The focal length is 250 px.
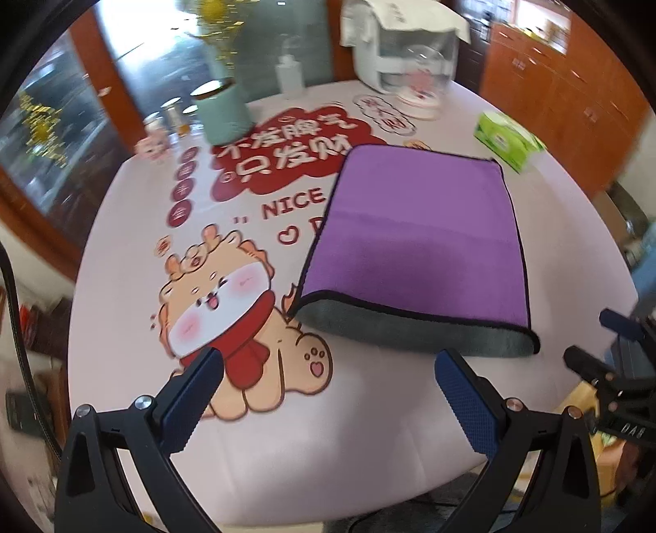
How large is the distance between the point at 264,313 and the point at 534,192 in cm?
51.0

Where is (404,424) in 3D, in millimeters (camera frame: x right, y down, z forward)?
(79, 146, 212)

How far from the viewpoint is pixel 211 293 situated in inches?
11.78

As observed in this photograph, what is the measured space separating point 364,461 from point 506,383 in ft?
0.583

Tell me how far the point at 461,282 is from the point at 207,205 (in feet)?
1.292

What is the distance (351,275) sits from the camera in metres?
0.287

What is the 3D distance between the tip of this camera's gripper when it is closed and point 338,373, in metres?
0.130

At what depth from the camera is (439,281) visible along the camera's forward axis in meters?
0.273

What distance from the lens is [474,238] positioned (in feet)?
0.970

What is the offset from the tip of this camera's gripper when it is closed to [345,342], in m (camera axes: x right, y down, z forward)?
(0.021, 0.033, 0.127)

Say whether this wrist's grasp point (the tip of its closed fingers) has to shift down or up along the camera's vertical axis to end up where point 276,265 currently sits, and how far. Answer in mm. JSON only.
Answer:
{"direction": "up", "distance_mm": 51}

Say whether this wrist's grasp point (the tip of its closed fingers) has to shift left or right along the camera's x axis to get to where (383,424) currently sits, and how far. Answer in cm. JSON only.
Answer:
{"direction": "right", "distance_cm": 5.8}

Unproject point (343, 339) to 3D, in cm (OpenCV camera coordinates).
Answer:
(1.9, 6.5, 25.9)

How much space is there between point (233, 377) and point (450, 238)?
1.026 ft

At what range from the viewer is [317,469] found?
0.653 feet

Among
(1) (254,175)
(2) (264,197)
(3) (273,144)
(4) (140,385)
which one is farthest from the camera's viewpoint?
(3) (273,144)

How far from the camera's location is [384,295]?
0.272m

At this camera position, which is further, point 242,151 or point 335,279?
point 242,151

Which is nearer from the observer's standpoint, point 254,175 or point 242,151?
point 254,175

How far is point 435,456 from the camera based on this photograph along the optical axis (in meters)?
0.192

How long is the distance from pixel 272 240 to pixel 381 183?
0.594ft

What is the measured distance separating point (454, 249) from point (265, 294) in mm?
241

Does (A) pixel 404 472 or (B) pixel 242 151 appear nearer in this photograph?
(A) pixel 404 472

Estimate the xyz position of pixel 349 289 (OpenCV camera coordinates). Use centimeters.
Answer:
(2.7, 1.2, 28.0)

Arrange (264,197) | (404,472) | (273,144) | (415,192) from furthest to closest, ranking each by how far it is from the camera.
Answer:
(273,144) > (264,197) > (415,192) > (404,472)

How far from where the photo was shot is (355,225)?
0.319 metres

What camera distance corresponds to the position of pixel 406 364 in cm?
24.1
